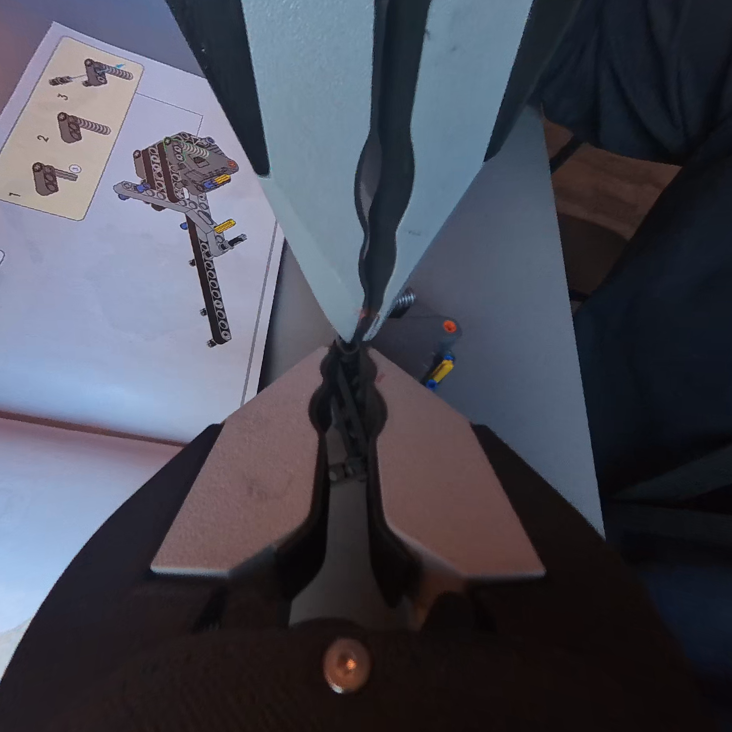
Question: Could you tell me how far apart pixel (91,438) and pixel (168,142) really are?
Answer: 15.0cm

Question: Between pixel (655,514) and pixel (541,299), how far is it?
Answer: 13.9cm

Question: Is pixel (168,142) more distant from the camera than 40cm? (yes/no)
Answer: no

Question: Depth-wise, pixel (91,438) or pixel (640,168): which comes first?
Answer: pixel (91,438)

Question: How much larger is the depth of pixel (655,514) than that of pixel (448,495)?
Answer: 14.6cm

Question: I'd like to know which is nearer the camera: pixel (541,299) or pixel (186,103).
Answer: pixel (186,103)

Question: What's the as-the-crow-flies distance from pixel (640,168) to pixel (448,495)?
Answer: 238.5cm

